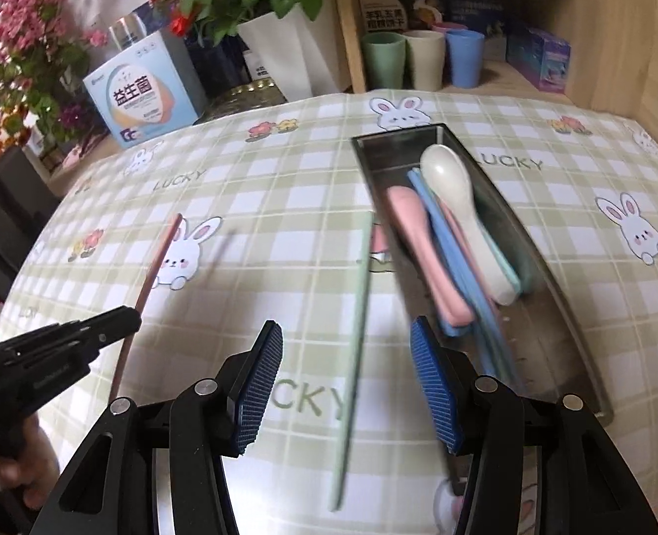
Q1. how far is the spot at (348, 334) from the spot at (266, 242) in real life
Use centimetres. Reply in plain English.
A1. Measured point to point, the spot at (266, 242) and the spot at (348, 334) are 11.6 centimetres apart.

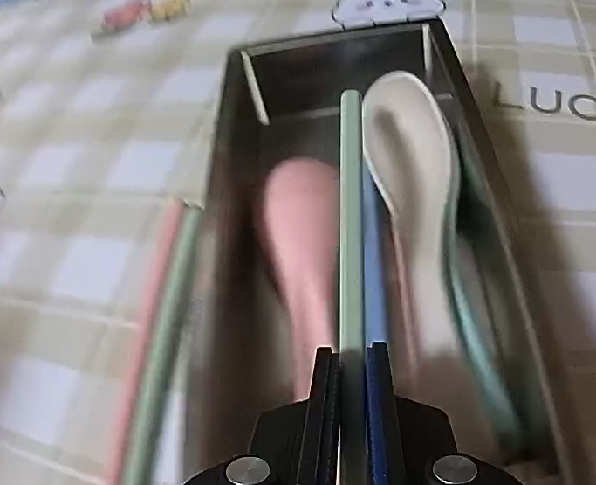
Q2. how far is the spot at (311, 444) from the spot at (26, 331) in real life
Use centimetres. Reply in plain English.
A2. Measured point to point, the spot at (26, 331) and the spot at (311, 444) are 17.3 centimetres apart.

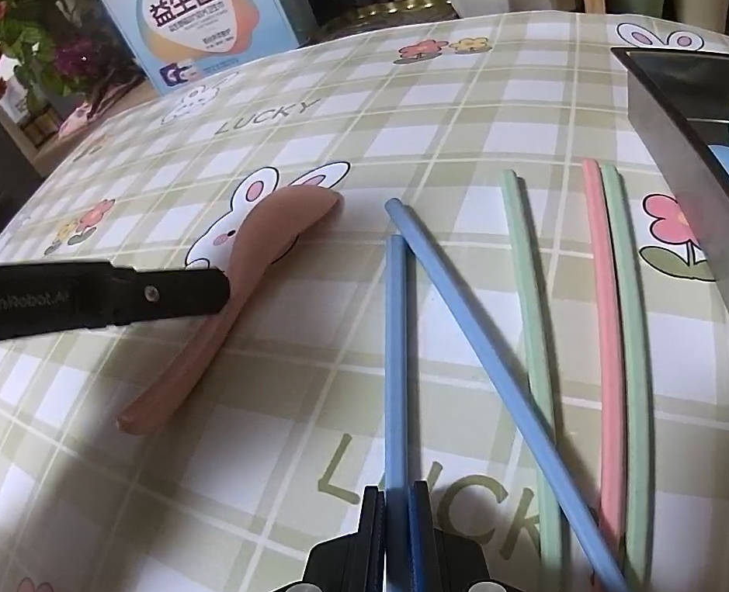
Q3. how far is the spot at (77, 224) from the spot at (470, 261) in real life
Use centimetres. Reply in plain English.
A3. Measured point to point, the spot at (470, 261) and the spot at (77, 224) are 35.2 centimetres apart.

